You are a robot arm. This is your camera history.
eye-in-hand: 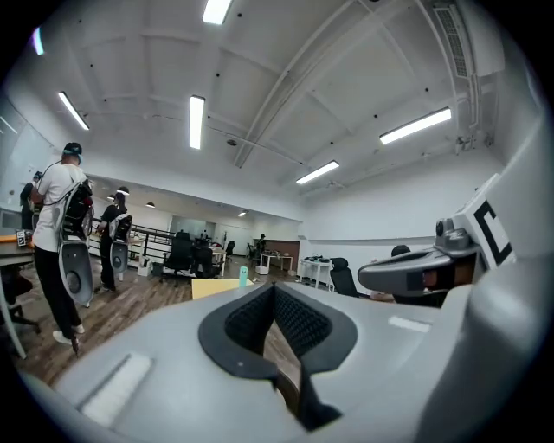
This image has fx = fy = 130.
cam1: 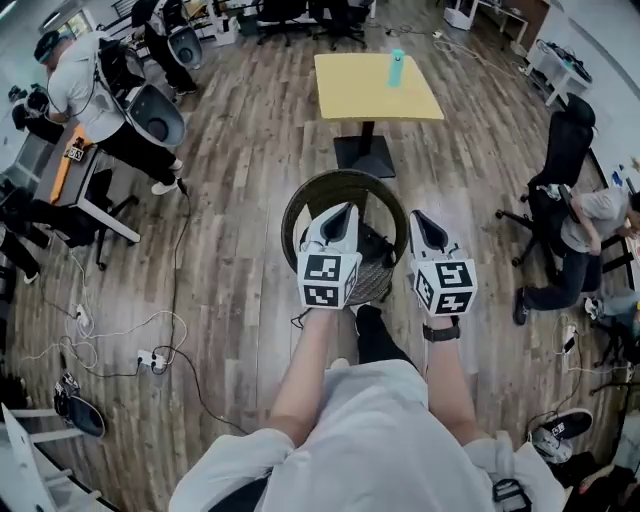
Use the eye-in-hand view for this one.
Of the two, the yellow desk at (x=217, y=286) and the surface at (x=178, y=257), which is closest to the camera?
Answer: The yellow desk at (x=217, y=286) is closer.
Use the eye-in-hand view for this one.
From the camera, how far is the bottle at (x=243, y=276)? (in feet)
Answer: Somewhere near 3.4 ft.
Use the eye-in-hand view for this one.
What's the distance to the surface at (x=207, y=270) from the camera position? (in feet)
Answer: Close to 7.9 ft.
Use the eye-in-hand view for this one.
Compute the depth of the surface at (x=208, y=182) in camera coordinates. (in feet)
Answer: 11.3 ft.
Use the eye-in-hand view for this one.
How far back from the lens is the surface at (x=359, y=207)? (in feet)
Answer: Approximately 11.0 ft.
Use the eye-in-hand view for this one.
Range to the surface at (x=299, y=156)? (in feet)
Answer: Looks like 10.8 ft.
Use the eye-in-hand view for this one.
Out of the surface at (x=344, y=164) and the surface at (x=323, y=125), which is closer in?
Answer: The nearer one is the surface at (x=323, y=125).
